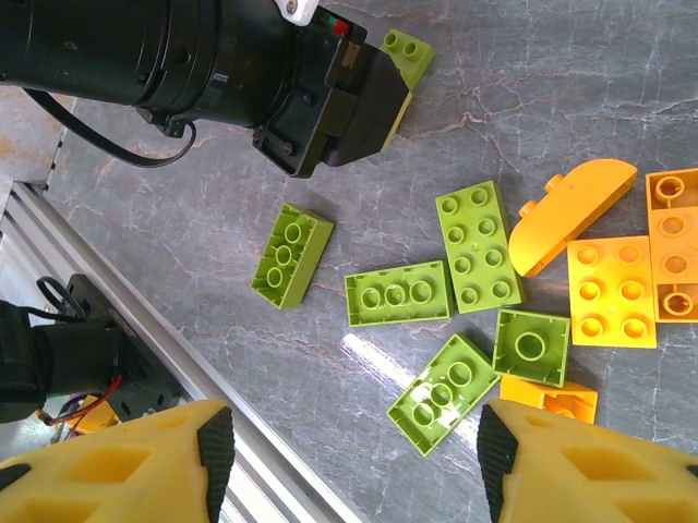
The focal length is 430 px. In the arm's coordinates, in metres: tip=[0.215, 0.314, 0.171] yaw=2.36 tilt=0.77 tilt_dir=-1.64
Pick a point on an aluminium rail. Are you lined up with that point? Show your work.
Aluminium rail: at (262, 469)
Spot straight below the gripper: (503, 354)
Offset right in the picture: about -0.177 m
Offset up in the picture: about -0.095 m
Picture right, in the arm's axes = (cos(yaw), sin(yaw)) = (cos(2.36), sin(2.36)) = (-0.710, 0.704)
Picture up, in the arm's axes = (-sin(yaw), cos(yaw)) = (-0.704, -0.710)
Move = offset right * picture right + offset up * picture up = -0.177 * (-0.710, 0.704) + (-0.095) * (-0.704, -0.710) = (0.193, -0.057) m
Goal = tip + move = (0.215, 0.314) + (0.193, -0.057) = (0.408, 0.257) m
Distance to move = sqrt(0.193^2 + (-0.057)^2) = 0.201 m
Lined up (within 0.02 m)? 0.201 >= 0.02, so no
